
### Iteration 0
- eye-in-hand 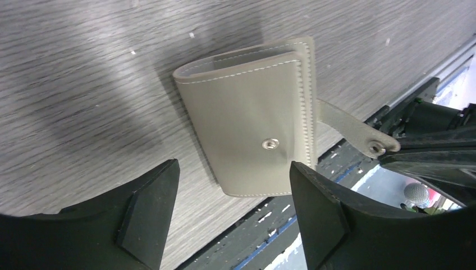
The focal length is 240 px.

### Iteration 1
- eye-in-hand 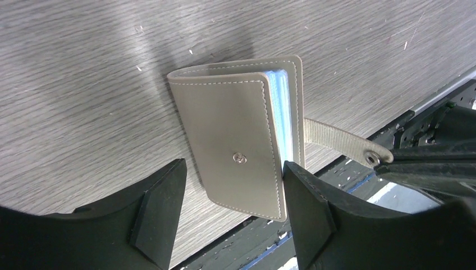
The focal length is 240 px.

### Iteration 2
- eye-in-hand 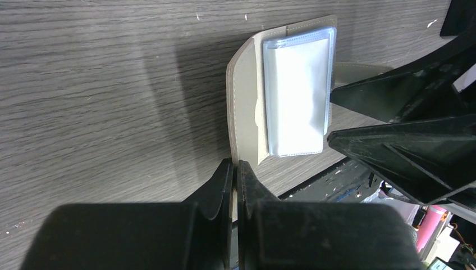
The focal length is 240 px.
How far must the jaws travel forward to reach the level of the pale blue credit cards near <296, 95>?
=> 5.8 cm
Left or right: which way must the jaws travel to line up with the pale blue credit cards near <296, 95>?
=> right
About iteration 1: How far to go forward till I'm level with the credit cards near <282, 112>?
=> 1.6 cm
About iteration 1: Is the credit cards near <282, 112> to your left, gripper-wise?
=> no
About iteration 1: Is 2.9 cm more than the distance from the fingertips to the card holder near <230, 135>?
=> yes
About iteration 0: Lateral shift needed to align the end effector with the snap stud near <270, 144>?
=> 2.3 cm to the right
